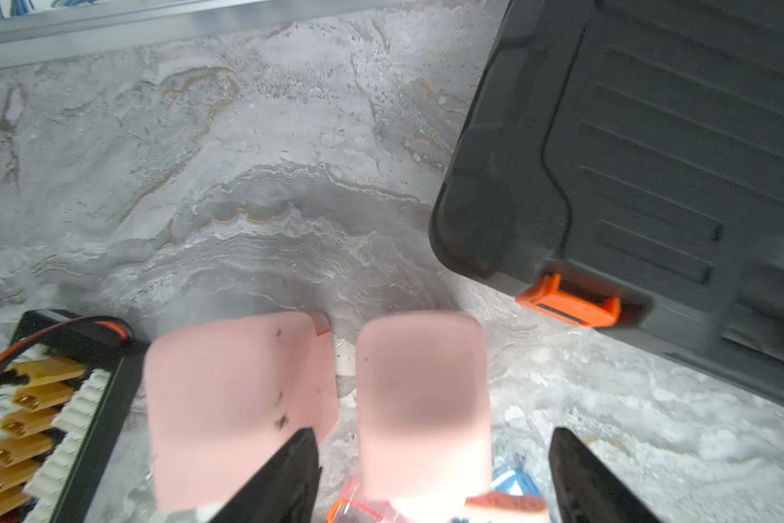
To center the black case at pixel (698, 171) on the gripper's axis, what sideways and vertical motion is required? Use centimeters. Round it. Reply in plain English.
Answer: It's 11cm right and 6cm up.
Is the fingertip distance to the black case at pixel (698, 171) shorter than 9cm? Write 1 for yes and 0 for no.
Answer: 0
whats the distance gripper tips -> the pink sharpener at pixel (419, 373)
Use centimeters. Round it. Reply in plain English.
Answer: Looks like 3cm.
